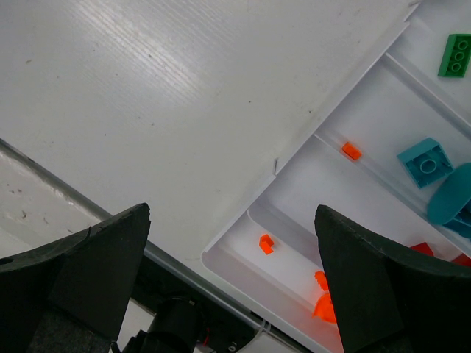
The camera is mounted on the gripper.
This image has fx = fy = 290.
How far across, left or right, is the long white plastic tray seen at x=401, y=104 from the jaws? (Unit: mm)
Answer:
My estimate is 146 mm right.
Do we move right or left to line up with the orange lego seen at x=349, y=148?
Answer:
Pretty sure it's right.
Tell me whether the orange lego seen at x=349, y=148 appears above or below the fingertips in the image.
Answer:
In the image, the orange lego seen at x=349, y=148 is above the fingertips.
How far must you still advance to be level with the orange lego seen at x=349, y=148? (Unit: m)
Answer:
That'd be 0.111 m.
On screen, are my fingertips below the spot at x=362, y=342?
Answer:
No.
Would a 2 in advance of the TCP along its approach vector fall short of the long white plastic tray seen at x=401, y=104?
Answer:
yes
